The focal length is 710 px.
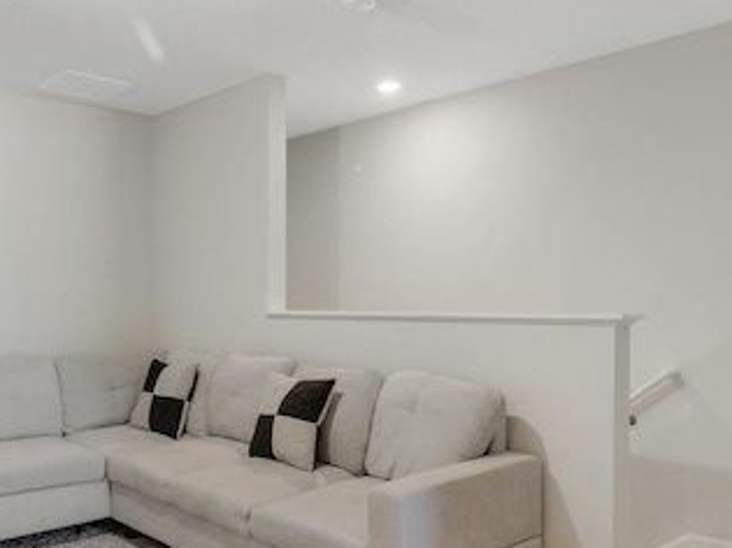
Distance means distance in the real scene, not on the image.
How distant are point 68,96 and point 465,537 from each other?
11.2 ft

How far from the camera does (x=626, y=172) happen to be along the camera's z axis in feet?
12.3

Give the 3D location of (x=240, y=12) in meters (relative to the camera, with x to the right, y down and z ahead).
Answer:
(-0.55, -1.12, 3.10)

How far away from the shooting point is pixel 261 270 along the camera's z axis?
3919 mm

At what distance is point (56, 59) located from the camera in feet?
11.6

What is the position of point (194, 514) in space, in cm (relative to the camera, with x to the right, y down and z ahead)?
(-69, 97, 273)

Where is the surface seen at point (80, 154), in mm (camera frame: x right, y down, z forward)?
(-1797, -743, 4323)

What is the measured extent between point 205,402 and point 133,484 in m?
0.67

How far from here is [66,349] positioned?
4188 millimetres

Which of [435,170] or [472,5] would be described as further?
[435,170]

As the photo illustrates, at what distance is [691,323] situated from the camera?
11.5 ft

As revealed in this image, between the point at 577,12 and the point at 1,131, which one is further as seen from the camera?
the point at 1,131

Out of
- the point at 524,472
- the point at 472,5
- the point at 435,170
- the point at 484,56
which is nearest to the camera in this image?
the point at 524,472

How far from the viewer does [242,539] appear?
2.55 m

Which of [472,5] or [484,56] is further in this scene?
[484,56]

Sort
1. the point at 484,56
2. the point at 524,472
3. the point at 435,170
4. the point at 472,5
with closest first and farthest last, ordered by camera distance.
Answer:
the point at 524,472 → the point at 472,5 → the point at 484,56 → the point at 435,170

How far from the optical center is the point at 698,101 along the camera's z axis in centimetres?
353

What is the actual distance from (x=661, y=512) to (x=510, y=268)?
1.47 metres

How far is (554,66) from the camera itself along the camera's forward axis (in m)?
3.98

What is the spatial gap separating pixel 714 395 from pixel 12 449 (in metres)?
3.34

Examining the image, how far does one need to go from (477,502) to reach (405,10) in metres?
2.07

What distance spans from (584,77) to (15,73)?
9.88 feet

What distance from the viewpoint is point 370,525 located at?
2.14m
